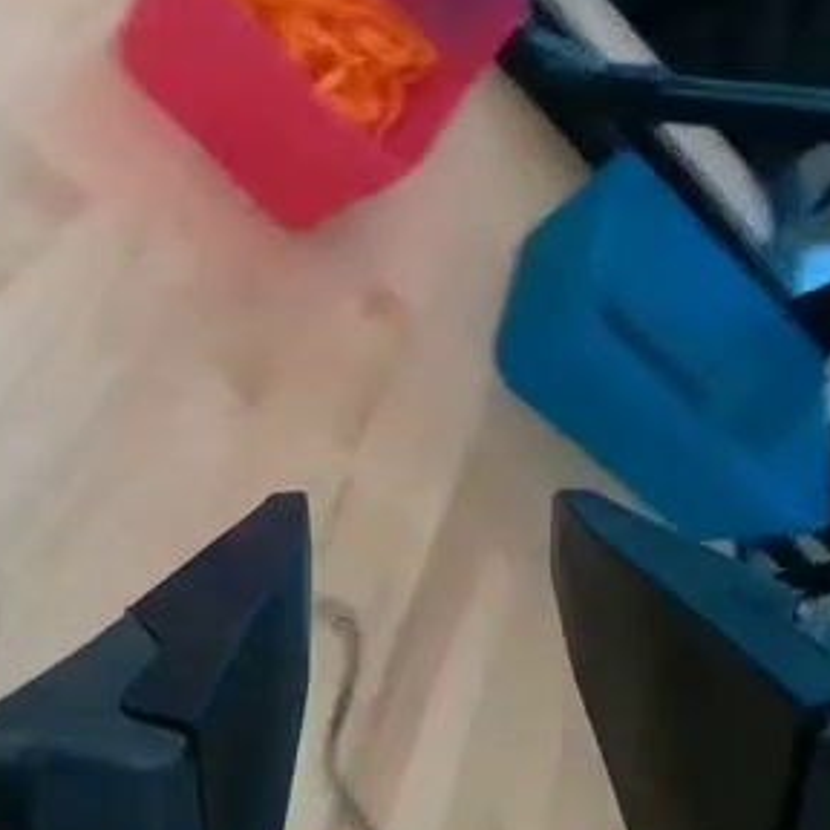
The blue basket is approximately 19.8 cm in width.
